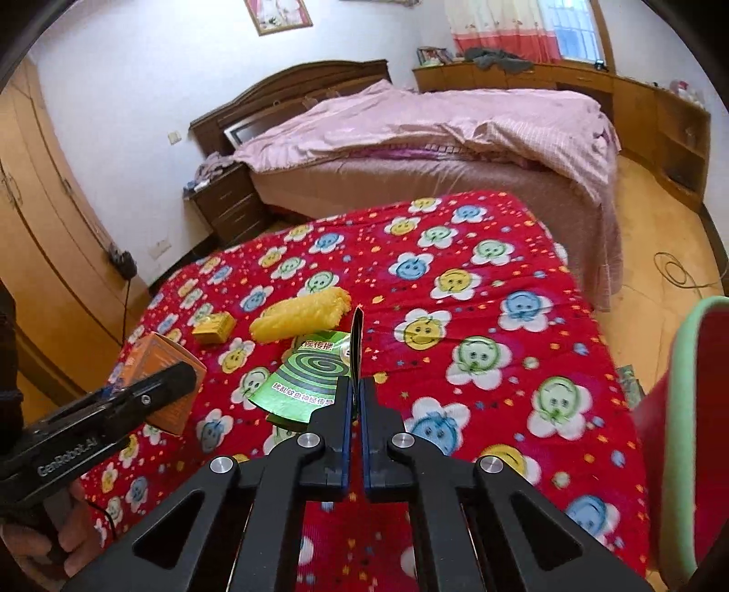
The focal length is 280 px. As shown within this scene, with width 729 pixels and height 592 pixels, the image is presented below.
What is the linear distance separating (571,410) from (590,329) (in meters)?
0.061

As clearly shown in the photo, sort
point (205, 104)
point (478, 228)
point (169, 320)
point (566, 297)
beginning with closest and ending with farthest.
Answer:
point (566, 297), point (478, 228), point (169, 320), point (205, 104)

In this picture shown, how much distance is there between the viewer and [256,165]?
149.8cm

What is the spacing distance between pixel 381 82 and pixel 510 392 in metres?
3.013

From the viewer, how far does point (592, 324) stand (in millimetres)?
142

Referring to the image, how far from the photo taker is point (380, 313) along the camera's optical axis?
21.4 cm

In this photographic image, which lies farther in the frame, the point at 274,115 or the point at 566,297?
the point at 274,115

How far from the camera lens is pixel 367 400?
0.102m

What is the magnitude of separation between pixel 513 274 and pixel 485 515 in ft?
0.611

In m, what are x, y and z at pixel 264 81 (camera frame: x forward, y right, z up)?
(1.568, -0.735, 1.802)

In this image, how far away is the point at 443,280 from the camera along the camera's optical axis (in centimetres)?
21.7

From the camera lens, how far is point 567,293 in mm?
165

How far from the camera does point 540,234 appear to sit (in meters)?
0.222

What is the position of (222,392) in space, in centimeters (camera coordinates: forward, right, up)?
(20.6, -11.1, -6.6)

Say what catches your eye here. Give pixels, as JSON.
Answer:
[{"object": "dark sleeve", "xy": [8, 364]}]

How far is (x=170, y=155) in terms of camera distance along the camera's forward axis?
1.439 metres

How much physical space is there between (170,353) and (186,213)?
2084mm

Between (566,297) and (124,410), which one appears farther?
(566,297)
